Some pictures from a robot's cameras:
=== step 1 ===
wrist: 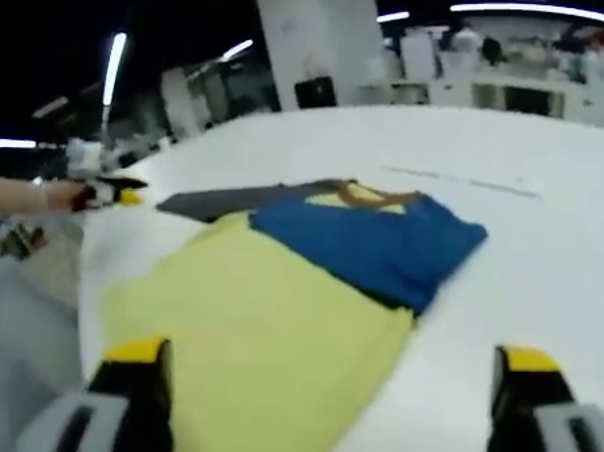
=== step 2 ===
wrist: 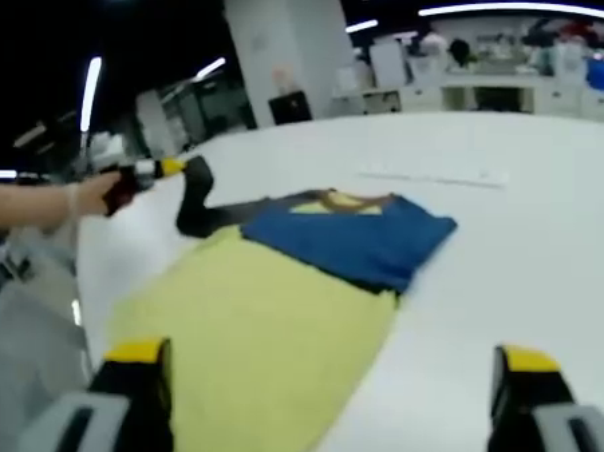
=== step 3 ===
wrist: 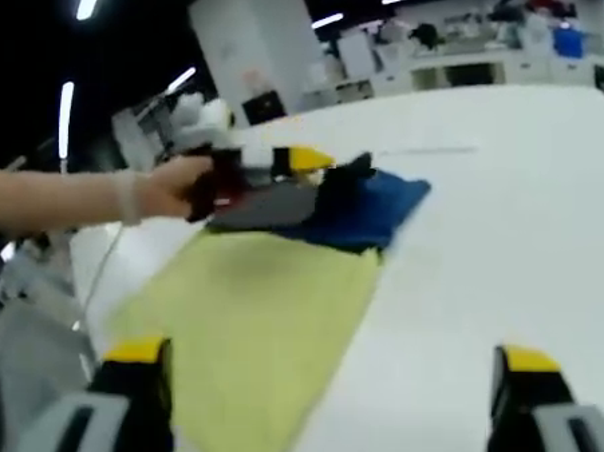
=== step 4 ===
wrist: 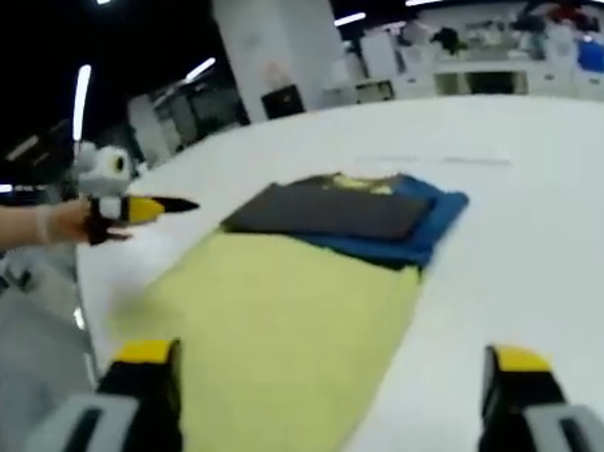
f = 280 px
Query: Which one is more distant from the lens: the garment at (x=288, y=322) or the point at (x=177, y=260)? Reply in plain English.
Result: Between the garment at (x=288, y=322) and the point at (x=177, y=260), the greater distance from the camera belongs to the point at (x=177, y=260).
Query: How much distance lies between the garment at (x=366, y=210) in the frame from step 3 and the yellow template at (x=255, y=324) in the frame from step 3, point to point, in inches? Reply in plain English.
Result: From the garment at (x=366, y=210) in the frame from step 3 to the yellow template at (x=255, y=324) in the frame from step 3 it is 7.6 inches.
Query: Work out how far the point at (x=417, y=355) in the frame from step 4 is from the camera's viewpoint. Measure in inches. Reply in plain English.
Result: The point at (x=417, y=355) in the frame from step 4 is at a depth of 7.1 inches.
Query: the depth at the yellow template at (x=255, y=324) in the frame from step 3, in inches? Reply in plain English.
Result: The depth of the yellow template at (x=255, y=324) in the frame from step 3 is 10.3 inches.
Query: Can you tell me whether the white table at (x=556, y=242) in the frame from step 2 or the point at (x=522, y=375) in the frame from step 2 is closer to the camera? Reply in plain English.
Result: In the depth comparison of the white table at (x=556, y=242) in the frame from step 2 and the point at (x=522, y=375) in the frame from step 2, the closer one is the point at (x=522, y=375) in the frame from step 2.
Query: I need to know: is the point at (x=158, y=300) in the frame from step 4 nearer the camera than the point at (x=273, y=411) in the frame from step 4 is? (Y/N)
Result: N
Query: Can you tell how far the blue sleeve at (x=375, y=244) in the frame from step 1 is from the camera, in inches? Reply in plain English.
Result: Measured from the camera, the blue sleeve at (x=375, y=244) in the frame from step 1 is 11.9 inches away.
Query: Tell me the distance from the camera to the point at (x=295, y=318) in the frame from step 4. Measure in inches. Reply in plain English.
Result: The distance from the camera to the point at (x=295, y=318) in the frame from step 4 is 9.9 inches.
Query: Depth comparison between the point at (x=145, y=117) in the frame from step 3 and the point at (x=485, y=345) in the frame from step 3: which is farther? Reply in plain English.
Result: Of the point at (x=145, y=117) in the frame from step 3 and the point at (x=485, y=345) in the frame from step 3, the more remote from the camera is the point at (x=145, y=117) in the frame from step 3.
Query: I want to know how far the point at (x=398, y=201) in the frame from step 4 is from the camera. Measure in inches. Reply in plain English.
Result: The depth of the point at (x=398, y=201) in the frame from step 4 is 13.9 inches.
